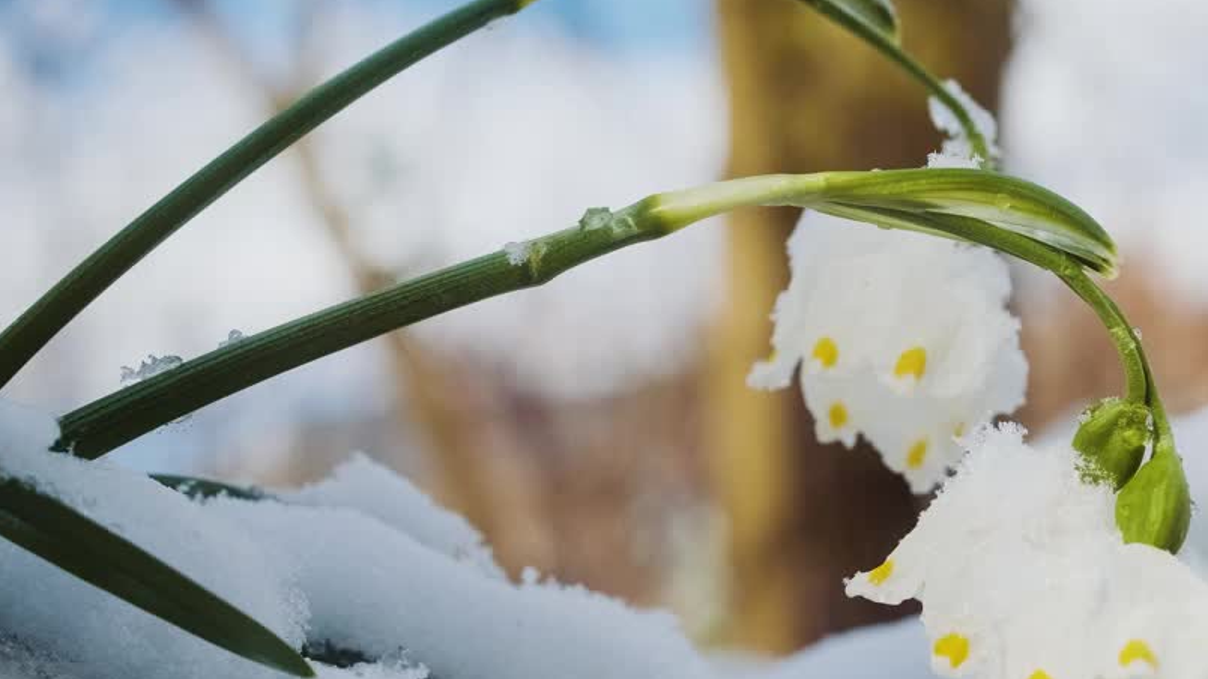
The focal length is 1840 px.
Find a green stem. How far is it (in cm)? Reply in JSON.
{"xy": [588, 247], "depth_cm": 12.1}
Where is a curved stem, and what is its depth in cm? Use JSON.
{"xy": [418, 45], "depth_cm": 13.6}
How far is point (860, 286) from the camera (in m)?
0.144
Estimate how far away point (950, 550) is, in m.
0.125
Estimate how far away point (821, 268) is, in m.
0.146
